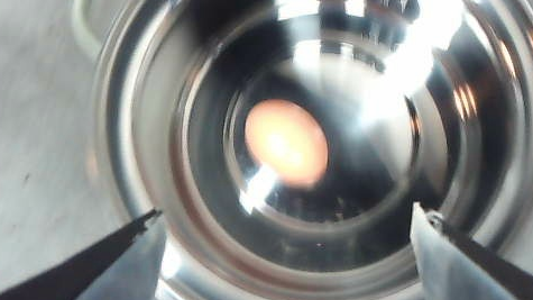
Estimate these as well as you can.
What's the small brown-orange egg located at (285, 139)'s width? roughly 6.5 cm
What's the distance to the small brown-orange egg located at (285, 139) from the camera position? 34.6 cm, roughly.
